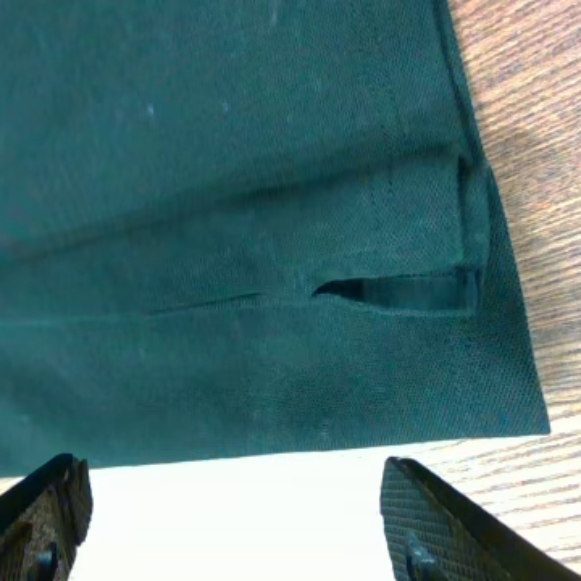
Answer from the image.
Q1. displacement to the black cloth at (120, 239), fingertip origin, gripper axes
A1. Left 4.4 cm, up 0.6 cm, forward 11.5 cm

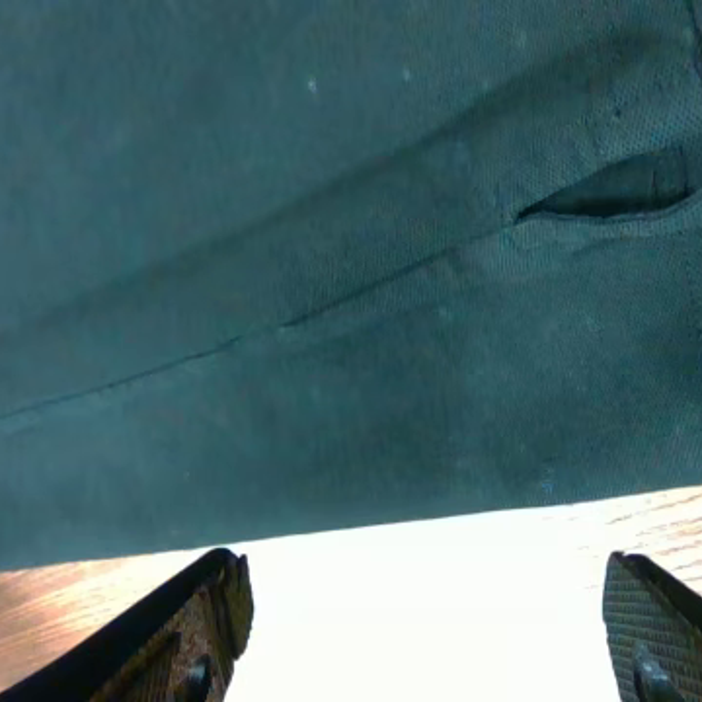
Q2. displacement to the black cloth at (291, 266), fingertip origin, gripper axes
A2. Left 4.1 cm, up 1.5 cm, forward 11.1 cm

